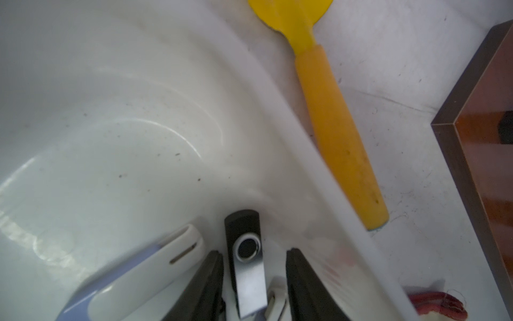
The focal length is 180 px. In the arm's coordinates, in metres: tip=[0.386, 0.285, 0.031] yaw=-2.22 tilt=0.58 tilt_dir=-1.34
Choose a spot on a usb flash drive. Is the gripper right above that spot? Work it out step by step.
Usb flash drive: pixel (245, 258)
Spot straight below the gripper: (253, 257)
Offset right in the picture ≈ -0.004 m
Offset up in the picture ≈ 0.000 m
Picture right, in the arm's axes = (cos(yaw), sin(yaw)) = (cos(-2.22), sin(-2.22)) = (-0.605, -0.797)
Picture up, in the arm's axes = (-sin(yaw), cos(yaw)) = (0.797, -0.605)
Move = offset right * picture right + offset up * picture up = -0.004 * (-0.605, -0.797) + 0.000 * (0.797, -0.605) = (0.002, 0.003) m
New position = tip + move = (0.386, 0.285) + (0.002, 0.003) = (0.388, 0.288) m
Length of the move = sqrt(0.002^2 + 0.003^2) = 0.004 m
Lined up (within 0.02 m)? 0.004 < 0.02, so yes
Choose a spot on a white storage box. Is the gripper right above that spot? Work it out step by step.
White storage box: pixel (138, 110)
Spot straight below the gripper: (253, 257)
Offset right in the picture ≈ -0.053 m
Offset up in the picture ≈ 0.069 m
Picture right, in the arm's axes = (cos(yaw), sin(yaw)) = (cos(-2.22), sin(-2.22)) = (-0.605, -0.797)
Picture up, in the arm's axes = (-sin(yaw), cos(yaw)) = (0.797, -0.605)
Move = offset right * picture right + offset up * picture up = -0.053 * (-0.605, -0.797) + 0.069 * (0.797, -0.605) = (0.087, 0.000) m
New position = tip + move = (0.386, 0.285) + (0.087, 0.000) = (0.473, 0.285) m
Length of the move = sqrt(0.087^2 + 0.000^2) = 0.087 m
Lined up (within 0.02 m)? 0.087 >= 0.02, so no
